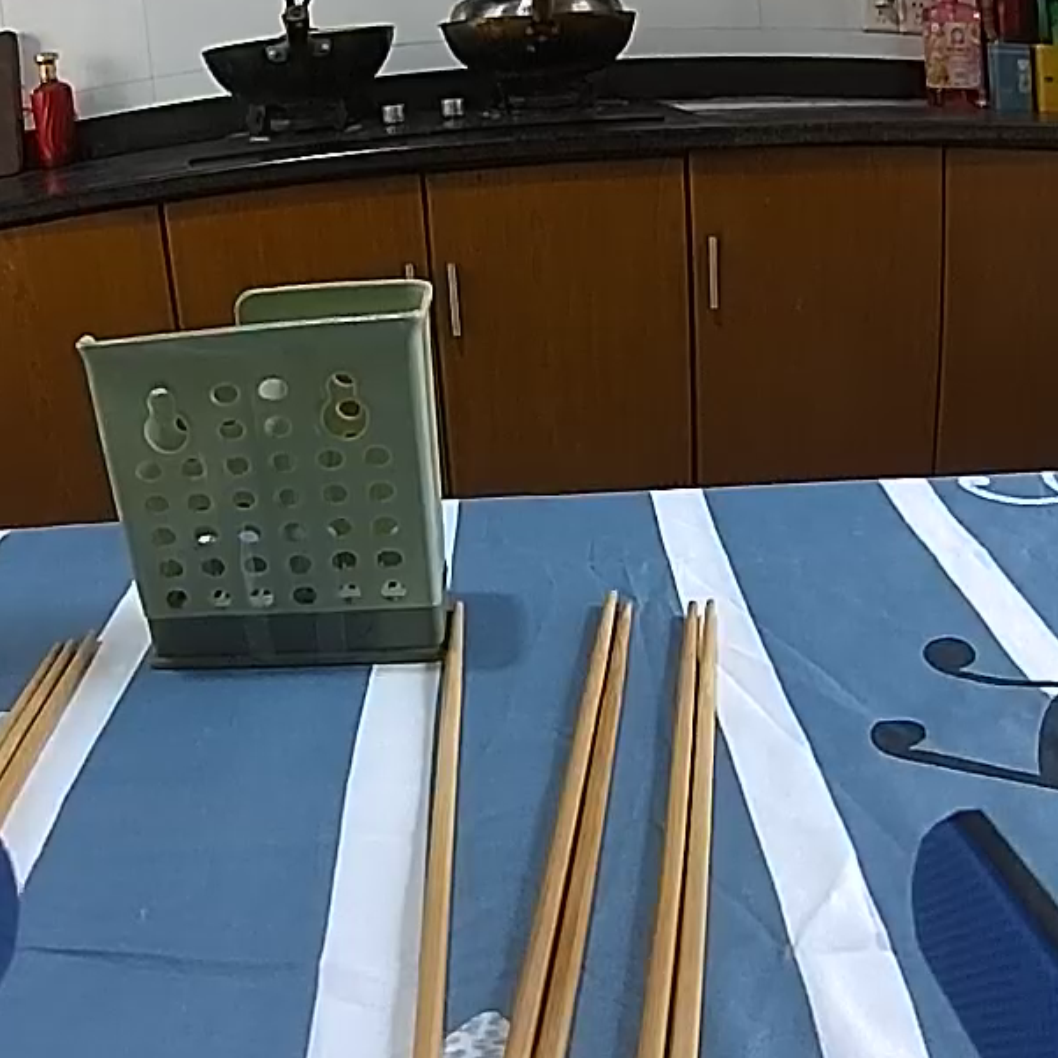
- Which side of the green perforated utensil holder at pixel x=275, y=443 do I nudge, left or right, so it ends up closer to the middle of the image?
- Left
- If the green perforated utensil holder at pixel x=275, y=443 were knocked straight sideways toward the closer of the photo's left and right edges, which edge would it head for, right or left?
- Left
